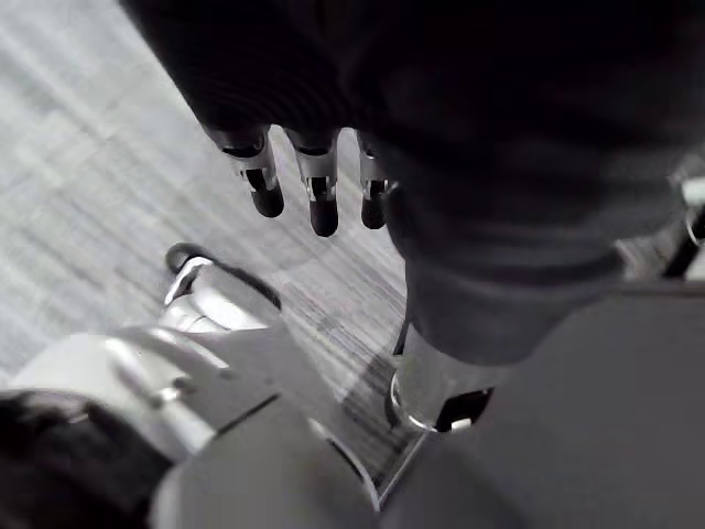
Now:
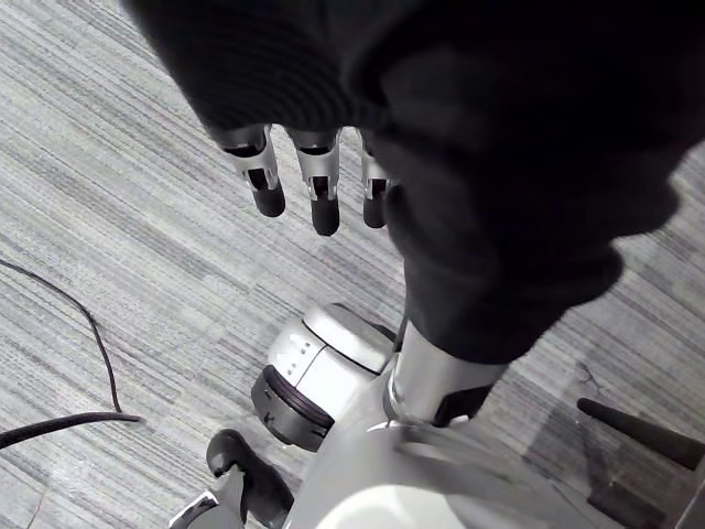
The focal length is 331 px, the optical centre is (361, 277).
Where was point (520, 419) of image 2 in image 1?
[375, 317]
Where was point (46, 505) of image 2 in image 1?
out of view
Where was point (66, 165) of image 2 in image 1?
out of view
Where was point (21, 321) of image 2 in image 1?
out of view
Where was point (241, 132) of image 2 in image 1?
on the gripper
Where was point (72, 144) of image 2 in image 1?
out of view
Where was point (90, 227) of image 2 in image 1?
out of view
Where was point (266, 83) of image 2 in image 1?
on the gripper
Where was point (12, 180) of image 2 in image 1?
out of view
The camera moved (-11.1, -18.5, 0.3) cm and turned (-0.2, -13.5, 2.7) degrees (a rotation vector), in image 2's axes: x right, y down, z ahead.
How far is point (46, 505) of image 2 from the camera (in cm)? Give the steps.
Same point in image 1: out of view, so can't triangulate
Depth by eye: about 55.2 cm
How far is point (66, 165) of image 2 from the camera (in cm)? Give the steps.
Same point in image 1: out of view, so can't triangulate
Depth by eye: about 54.4 cm
